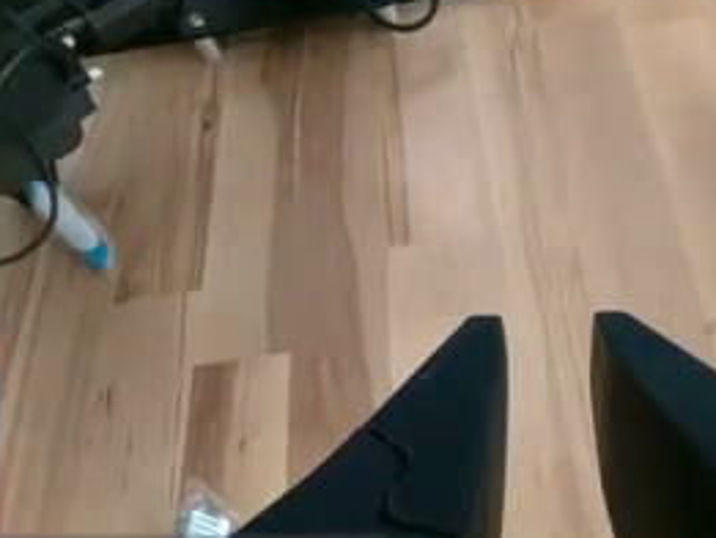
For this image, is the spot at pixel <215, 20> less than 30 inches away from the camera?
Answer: Yes.
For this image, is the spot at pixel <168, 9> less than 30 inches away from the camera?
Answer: Yes.
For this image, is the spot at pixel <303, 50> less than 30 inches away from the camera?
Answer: Yes.
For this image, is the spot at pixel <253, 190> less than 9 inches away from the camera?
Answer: No.
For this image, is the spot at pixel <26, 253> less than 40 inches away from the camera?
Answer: Yes.
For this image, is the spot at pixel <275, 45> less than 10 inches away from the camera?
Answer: No.
